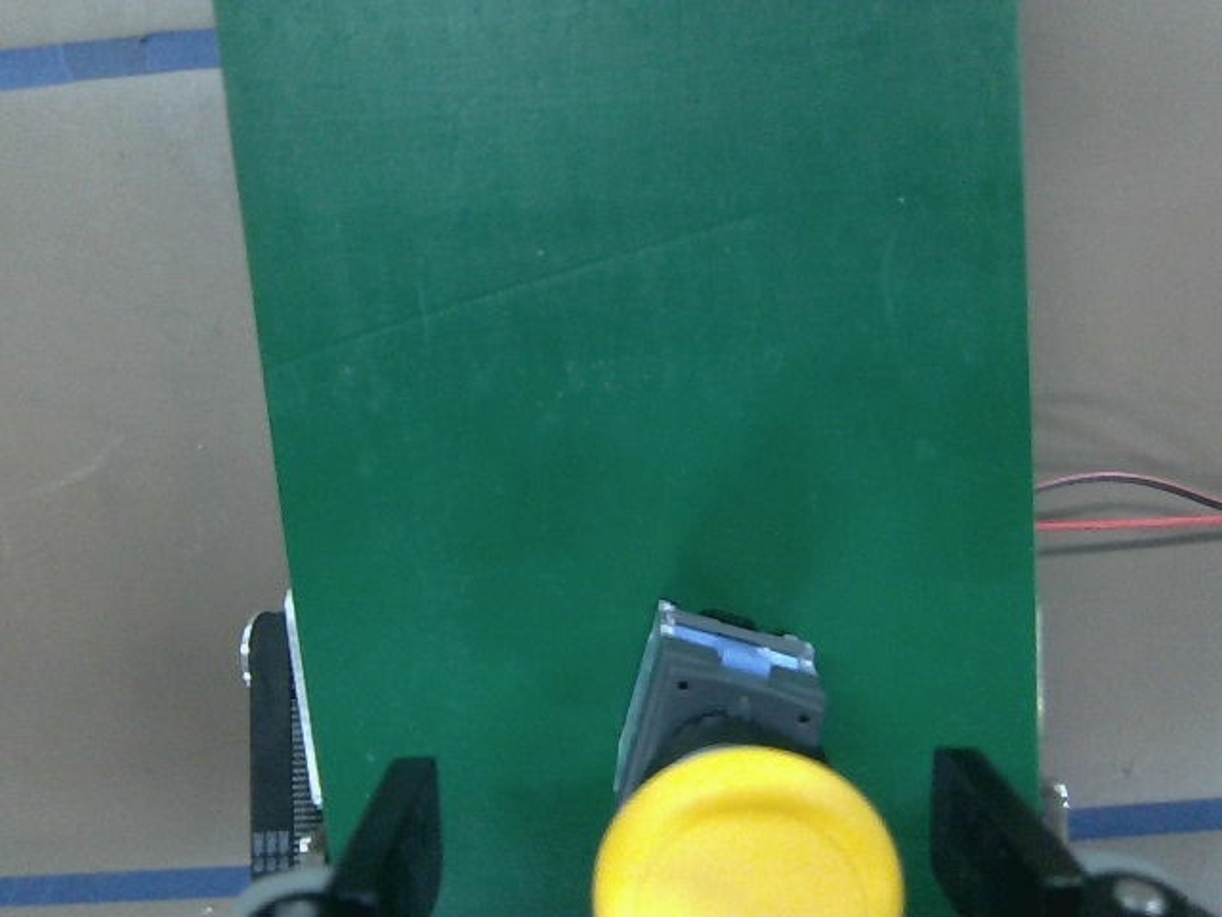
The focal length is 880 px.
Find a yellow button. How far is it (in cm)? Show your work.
Pixel: (749, 830)
Endpoints: (608, 831), (886, 831)
Span in pixels = 886 - 608 = 278 px
Physical span ~ 4.4 cm
Distance from the camera = focal length * physical span / span in pixels = 880 * 4.4 / 278 = 13.9 cm
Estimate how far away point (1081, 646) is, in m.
0.250
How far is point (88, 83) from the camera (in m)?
0.239
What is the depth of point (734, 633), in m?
0.169
